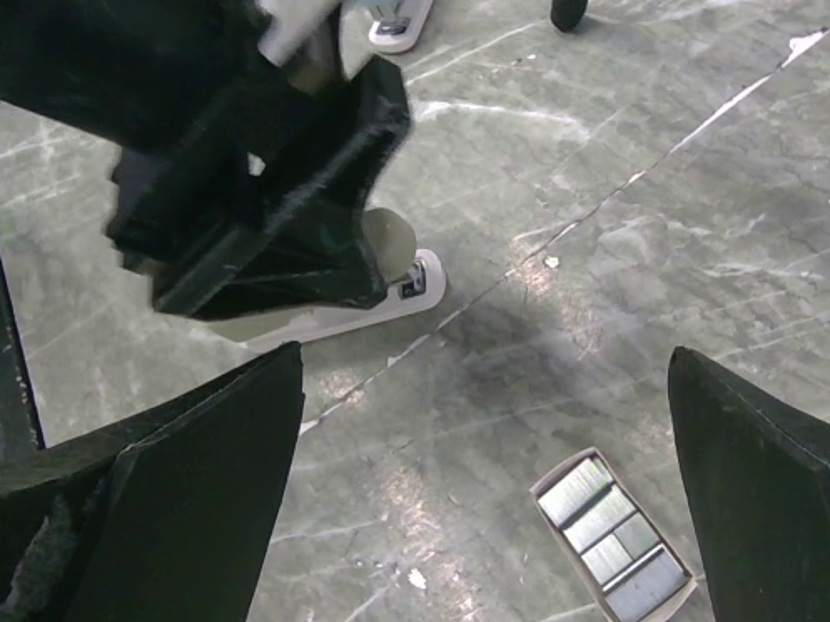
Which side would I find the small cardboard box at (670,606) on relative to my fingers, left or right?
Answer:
right
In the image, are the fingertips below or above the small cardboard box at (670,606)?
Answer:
above
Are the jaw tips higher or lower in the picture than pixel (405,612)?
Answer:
higher
